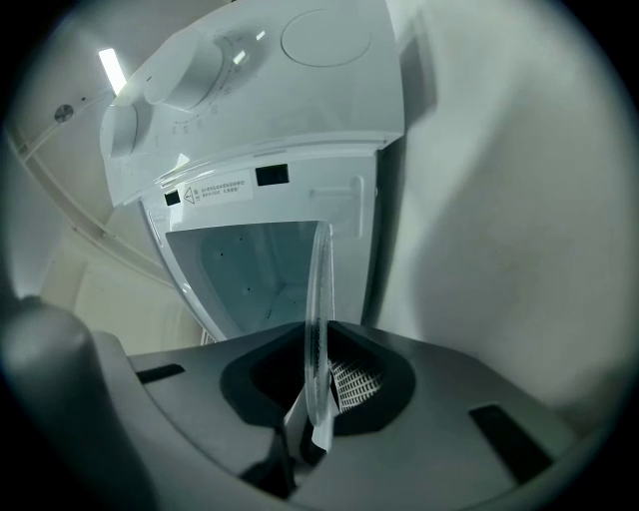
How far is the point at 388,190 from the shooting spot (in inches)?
4.19

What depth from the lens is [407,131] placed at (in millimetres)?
68

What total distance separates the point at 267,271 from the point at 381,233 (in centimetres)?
35.0

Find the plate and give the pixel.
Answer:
(319, 309)

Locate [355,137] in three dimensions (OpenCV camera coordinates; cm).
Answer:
(1.4, -4.7, 5.2)

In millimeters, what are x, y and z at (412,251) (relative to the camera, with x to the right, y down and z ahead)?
(54, -1, 82)

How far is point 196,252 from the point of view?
15.8 cm

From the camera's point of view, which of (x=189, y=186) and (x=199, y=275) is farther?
(x=199, y=275)

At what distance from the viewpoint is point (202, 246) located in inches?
6.84

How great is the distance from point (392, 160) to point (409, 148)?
0.023 metres

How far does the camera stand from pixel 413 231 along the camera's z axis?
7.9 centimetres

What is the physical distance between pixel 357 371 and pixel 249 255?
0.321 meters

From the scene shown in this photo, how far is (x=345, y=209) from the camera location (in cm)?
9.4

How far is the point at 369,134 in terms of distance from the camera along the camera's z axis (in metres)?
0.049

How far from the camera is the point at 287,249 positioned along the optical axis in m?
0.408

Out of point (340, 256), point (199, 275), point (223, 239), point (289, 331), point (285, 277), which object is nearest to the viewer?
point (289, 331)

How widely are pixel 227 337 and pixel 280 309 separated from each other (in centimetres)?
18.2
